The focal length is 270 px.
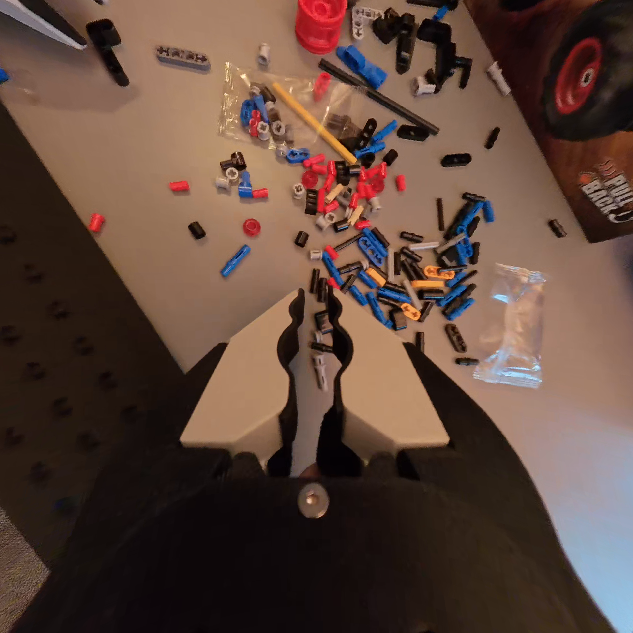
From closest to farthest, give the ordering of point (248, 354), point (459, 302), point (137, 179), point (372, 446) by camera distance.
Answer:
point (372, 446) < point (248, 354) < point (137, 179) < point (459, 302)

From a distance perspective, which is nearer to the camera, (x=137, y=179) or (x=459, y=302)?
(x=137, y=179)

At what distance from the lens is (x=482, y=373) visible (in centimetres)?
19.5

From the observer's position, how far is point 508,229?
20.6 centimetres

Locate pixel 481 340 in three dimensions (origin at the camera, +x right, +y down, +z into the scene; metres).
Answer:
(0.123, 0.018, 0.198)

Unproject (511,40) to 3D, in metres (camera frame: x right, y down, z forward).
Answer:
(0.141, -0.199, 0.192)

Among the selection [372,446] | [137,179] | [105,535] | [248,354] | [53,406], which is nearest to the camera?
[105,535]

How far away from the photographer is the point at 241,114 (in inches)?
6.61

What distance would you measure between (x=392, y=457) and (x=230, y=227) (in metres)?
0.158

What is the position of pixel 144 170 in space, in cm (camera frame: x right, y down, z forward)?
(-10.4, -8.8, 16.1)

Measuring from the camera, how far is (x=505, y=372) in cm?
20.0

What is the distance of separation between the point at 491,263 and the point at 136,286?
24.5cm

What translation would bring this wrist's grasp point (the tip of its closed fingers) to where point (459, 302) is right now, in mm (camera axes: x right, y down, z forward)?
(104, 5, 41)

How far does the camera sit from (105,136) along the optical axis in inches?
6.20

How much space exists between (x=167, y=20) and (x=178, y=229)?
0.131 m

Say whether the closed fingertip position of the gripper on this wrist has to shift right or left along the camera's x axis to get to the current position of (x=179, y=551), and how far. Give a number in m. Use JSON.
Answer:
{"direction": "left", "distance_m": 0.023}

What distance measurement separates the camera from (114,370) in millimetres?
138

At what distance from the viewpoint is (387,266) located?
7.24 inches

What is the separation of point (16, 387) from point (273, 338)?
0.136 metres

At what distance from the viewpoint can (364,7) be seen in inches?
7.47

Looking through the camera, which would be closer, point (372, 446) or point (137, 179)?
point (372, 446)

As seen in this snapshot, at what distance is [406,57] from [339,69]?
2.01 inches

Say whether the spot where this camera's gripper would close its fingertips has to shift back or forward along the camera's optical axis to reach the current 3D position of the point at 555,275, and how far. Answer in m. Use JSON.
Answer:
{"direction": "forward", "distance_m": 0.060}

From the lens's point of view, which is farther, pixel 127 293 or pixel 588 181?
pixel 588 181

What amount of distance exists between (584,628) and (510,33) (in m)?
0.308

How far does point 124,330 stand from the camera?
14.3 cm

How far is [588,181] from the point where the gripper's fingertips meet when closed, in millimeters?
223
